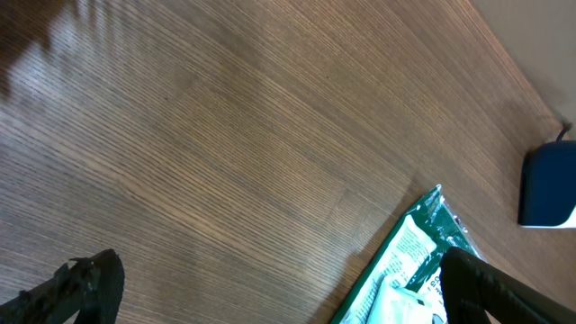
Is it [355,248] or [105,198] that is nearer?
[105,198]

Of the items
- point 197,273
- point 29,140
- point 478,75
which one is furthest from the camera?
point 478,75

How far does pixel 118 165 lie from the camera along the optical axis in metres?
0.20

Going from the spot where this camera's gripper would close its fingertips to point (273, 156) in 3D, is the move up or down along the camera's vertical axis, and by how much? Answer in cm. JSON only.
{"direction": "up", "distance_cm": 3.9}

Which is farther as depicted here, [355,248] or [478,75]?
[478,75]

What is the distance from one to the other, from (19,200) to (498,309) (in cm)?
24.4

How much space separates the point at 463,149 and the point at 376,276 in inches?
7.42

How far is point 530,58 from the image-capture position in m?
0.39

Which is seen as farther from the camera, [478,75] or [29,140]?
[478,75]

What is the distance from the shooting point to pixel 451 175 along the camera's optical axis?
1.115 feet

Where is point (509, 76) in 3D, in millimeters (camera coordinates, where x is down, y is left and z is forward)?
(-114, -291, 382)

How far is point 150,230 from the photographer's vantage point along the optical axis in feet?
0.69

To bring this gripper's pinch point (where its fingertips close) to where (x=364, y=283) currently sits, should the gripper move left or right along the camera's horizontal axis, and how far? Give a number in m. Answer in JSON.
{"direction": "right", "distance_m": 0.072}

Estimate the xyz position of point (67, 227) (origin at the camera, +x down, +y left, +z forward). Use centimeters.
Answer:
(4.3, 14.7, 19.0)

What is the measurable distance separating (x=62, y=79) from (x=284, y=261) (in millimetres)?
212

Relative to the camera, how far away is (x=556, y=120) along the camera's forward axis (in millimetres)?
431

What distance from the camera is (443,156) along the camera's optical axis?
33.4cm

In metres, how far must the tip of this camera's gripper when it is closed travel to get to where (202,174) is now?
0.15

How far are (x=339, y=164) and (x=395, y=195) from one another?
0.08m

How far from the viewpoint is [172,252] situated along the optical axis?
21.7 cm

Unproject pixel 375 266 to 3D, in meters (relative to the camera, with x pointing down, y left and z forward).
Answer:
(0.101, -0.083, 0.282)

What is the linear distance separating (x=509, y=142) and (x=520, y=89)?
0.250 feet

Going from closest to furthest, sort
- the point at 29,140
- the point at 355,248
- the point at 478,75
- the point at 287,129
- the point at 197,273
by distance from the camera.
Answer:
the point at 29,140 < the point at 197,273 < the point at 287,129 < the point at 355,248 < the point at 478,75

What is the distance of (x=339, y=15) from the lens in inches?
10.76

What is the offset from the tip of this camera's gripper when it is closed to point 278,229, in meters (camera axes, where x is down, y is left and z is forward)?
(0.024, 0.009, 0.157)

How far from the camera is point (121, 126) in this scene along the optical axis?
20.2 centimetres

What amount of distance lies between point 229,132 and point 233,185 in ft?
0.14
